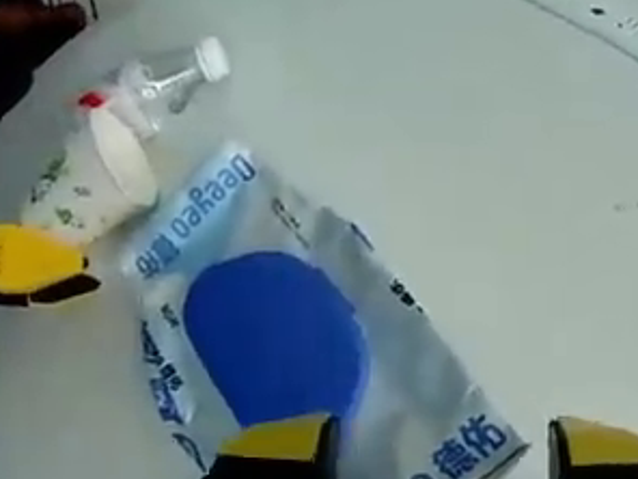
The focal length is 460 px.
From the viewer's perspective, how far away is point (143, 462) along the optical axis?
204mm

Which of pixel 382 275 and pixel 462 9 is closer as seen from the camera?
pixel 382 275

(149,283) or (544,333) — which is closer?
(544,333)

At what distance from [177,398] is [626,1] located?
0.409 meters

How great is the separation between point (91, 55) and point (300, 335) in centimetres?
45.9

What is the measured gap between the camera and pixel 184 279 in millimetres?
239

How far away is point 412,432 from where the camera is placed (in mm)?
162

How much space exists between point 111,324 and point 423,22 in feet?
0.967

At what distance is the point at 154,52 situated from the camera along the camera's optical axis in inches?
15.89

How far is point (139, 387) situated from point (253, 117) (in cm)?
18.4

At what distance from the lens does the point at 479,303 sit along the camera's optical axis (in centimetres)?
19.0

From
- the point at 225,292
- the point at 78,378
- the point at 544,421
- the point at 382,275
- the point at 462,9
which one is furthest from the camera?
the point at 462,9

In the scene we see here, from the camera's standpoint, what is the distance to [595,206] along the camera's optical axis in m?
0.193

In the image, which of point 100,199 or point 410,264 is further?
point 100,199

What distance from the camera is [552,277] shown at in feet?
0.605

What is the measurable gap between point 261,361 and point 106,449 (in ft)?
0.381

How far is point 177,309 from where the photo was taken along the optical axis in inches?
9.12

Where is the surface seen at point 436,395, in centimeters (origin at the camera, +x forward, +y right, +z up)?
(16.4, 4.3, -6.1)

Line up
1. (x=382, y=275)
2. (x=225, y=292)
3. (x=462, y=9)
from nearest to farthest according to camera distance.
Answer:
(x=382, y=275) < (x=225, y=292) < (x=462, y=9)

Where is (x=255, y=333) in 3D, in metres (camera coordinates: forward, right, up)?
(0.204, -0.030, -0.042)

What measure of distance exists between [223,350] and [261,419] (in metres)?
0.038

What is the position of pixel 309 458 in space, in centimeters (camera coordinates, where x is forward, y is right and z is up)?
(8.9, -0.4, -4.6)

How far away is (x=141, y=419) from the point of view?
0.216 m
